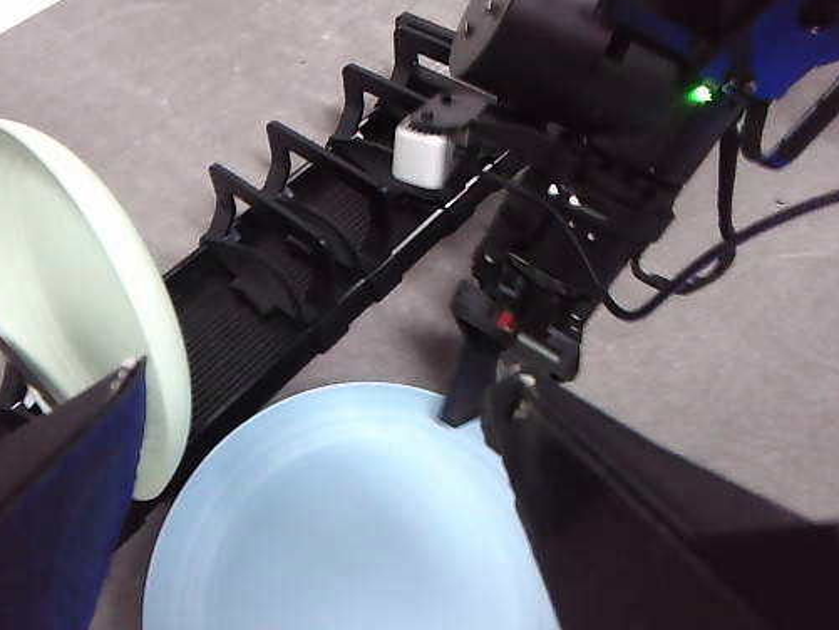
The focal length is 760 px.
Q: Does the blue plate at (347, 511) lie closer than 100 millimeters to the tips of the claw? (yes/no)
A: no
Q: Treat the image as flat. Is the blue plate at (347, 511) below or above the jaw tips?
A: below
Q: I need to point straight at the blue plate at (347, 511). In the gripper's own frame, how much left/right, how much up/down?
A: right: 14 millimeters and down: 207 millimeters
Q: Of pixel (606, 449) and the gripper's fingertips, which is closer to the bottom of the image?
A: pixel (606, 449)
